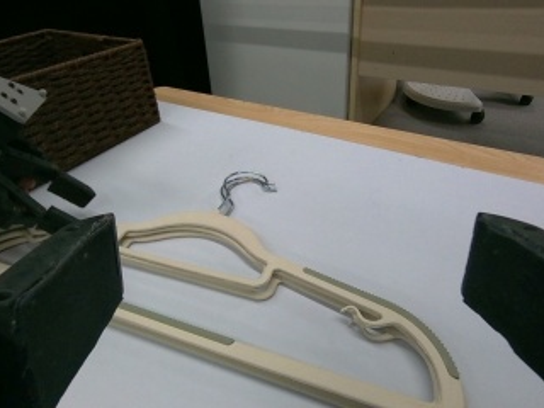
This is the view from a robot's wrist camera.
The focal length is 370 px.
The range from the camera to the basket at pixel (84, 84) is 0.446 meters.
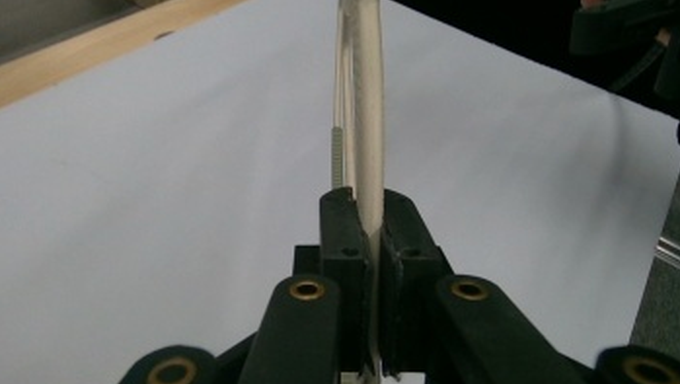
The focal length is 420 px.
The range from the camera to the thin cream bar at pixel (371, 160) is 0.086 meters.
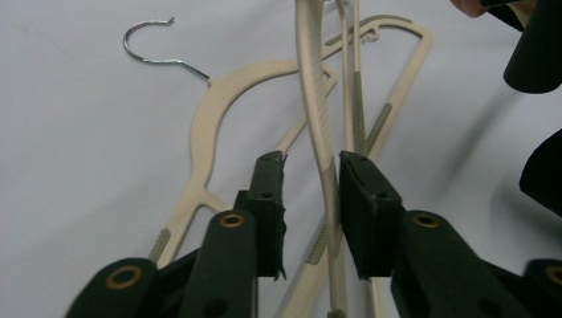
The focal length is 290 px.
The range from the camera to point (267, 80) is 0.224 meters.
